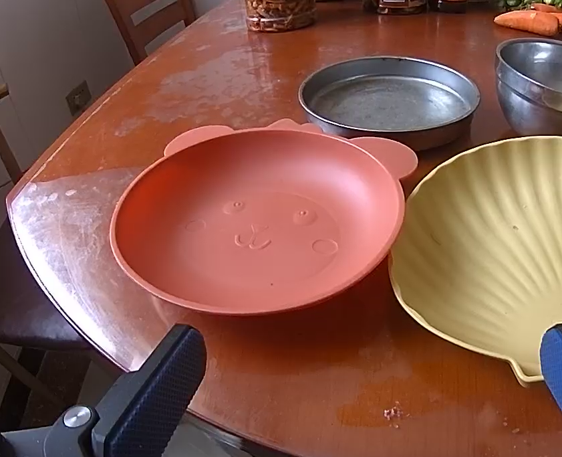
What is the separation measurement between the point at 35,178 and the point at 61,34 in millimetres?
1049

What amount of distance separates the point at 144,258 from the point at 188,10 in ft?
4.44

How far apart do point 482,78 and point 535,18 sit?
20.5 cm

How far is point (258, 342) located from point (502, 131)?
9.21 inches

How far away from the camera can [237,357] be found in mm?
179

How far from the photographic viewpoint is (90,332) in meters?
0.20

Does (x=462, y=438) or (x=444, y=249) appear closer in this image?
(x=462, y=438)

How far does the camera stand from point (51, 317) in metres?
0.64

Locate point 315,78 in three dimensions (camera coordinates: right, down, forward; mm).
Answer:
(25, -123, 323)

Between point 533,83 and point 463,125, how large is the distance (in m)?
0.06

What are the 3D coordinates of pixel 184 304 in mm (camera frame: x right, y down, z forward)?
(-41, 31, 166)

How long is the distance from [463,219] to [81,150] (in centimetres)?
32.6

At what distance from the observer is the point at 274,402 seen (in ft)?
0.53

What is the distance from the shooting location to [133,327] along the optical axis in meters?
0.20

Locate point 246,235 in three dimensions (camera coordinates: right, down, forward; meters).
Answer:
(-0.019, 0.004, 0.226)

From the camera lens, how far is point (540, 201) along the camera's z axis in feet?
0.62

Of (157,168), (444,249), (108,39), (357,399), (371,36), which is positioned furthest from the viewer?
(108,39)

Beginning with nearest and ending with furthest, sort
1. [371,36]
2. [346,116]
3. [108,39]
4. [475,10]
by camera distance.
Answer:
1. [346,116]
2. [371,36]
3. [475,10]
4. [108,39]

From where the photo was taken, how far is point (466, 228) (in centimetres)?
19.4

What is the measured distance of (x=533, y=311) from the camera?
156 millimetres

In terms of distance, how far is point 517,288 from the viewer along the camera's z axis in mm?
166

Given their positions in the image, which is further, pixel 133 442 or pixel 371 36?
pixel 371 36

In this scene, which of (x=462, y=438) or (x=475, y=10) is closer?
(x=462, y=438)
